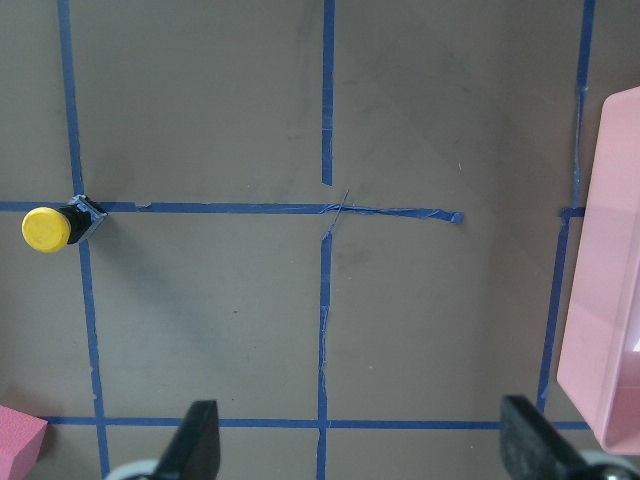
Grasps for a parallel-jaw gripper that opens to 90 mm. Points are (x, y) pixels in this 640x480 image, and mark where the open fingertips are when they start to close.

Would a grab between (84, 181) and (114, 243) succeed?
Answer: No

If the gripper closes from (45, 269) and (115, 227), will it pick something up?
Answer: No

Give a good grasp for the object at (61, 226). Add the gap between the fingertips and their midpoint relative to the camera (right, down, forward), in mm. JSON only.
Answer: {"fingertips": [[50, 193], [76, 254]], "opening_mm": 59, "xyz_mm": [-230, -15, 414]}

